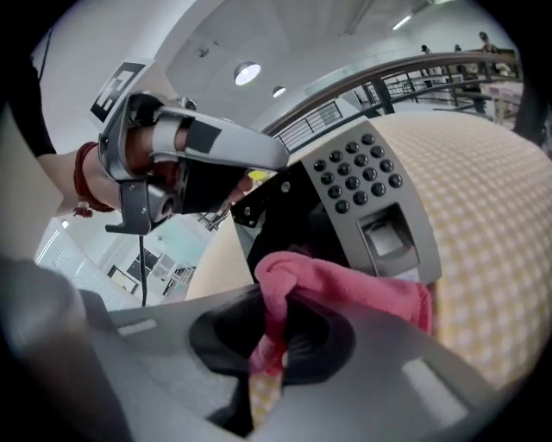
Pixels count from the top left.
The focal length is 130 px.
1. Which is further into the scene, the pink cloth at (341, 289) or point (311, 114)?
Point (311, 114)
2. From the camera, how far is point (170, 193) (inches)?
4 inches
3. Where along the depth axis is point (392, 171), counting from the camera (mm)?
64 millimeters
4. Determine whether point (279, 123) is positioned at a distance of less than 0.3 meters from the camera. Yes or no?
No
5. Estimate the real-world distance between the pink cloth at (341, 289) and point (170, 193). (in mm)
160 millimeters
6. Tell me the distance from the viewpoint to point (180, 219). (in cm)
140 centimeters
